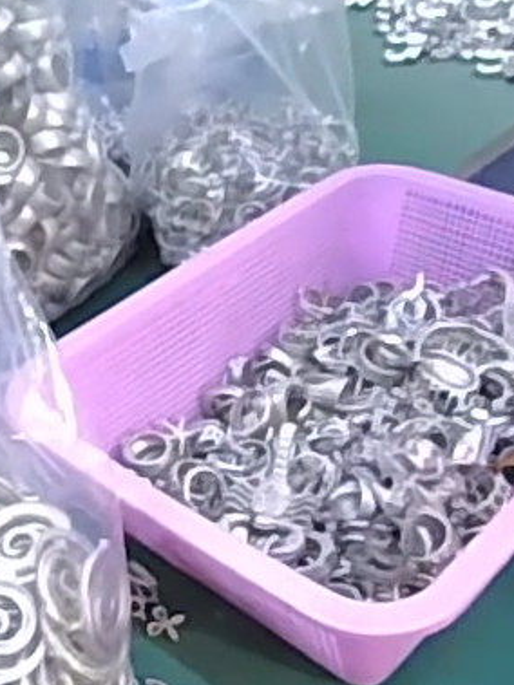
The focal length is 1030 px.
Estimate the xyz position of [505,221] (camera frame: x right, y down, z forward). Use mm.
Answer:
(135, -66, 585)

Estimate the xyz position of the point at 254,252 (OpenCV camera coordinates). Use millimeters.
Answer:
(-2, -49, 562)

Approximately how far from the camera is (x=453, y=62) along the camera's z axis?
0.930 metres

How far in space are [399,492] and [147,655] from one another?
13.1 cm

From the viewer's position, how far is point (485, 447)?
485 millimetres

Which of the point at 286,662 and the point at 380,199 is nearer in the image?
the point at 286,662

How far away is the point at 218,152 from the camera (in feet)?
2.053

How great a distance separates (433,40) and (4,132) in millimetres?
533

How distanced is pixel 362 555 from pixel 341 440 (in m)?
0.071

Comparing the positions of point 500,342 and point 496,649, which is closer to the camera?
point 496,649

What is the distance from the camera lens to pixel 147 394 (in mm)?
520

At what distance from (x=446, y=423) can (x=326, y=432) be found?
0.184 ft

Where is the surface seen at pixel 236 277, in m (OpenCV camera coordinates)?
(-0.012, -0.035, 0.556)

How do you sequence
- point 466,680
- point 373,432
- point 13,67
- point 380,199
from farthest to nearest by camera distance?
point 380,199 → point 13,67 → point 373,432 → point 466,680

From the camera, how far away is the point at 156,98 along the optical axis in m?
0.628

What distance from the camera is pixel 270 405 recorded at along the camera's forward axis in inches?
20.28

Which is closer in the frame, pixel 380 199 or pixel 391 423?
pixel 391 423

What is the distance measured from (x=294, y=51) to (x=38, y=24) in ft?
0.500

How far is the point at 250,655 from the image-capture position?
17.23 inches

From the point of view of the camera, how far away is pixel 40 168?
0.561 metres

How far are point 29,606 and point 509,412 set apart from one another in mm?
247

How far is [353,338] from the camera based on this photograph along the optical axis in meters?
0.552

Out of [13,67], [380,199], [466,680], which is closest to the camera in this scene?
[466,680]
